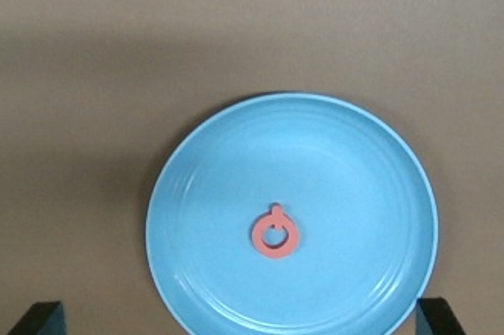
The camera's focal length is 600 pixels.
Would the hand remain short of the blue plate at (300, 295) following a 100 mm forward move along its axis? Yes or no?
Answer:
yes
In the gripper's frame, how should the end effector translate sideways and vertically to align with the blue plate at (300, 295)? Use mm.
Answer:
Move the gripper 27 mm to the right and 116 mm down.
